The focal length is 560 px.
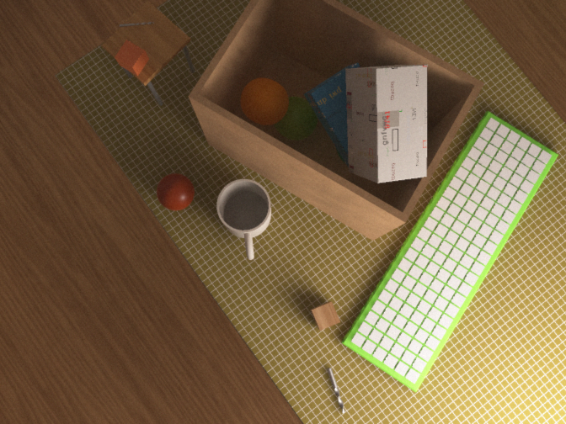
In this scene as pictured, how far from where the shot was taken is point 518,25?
192.1cm

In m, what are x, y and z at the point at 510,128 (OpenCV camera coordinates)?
(0.361, -0.133, 0.896)

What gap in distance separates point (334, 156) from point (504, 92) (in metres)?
0.30

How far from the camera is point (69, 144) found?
6.014 ft

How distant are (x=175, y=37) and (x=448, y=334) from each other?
1.937 ft

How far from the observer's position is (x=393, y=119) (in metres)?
0.64

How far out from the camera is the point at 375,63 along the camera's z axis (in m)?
0.78

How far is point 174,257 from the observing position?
5.859ft

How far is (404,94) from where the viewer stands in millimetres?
637

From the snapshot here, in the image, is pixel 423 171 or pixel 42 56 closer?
pixel 423 171

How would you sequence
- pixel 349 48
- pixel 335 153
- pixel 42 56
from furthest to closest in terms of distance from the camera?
pixel 42 56 → pixel 335 153 → pixel 349 48

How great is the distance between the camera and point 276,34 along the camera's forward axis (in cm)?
86.7

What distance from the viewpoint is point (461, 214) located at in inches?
34.31

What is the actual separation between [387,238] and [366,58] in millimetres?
278

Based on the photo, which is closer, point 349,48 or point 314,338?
point 349,48

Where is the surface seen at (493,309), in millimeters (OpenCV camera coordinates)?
(323, 149, 868)

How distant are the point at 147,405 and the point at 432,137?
1306mm
